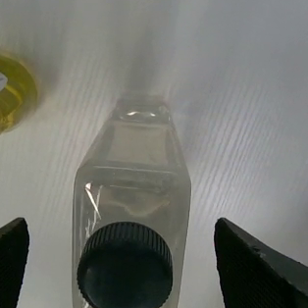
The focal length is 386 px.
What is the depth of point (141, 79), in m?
0.289
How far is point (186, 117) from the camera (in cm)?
29.6
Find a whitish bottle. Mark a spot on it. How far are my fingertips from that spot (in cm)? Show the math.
Where the fingertips would meet: pixel (119, 223), depth: about 14.9 cm
Whitish bottle: pixel (131, 169), depth: about 14.7 cm
Forward = object depth - fingertip depth = 14.7 - 14.9 = -0.2 cm
Right of the fingertips: about 0.5 cm
Down from the fingertips: about -2.1 cm
Straight-line distance = sqrt(forward^2 + right^2 + down^2) = sqrt((-0.2)^2 + 0.5^2 + (-2.1)^2) = 2.2 cm
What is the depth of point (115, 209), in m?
0.142
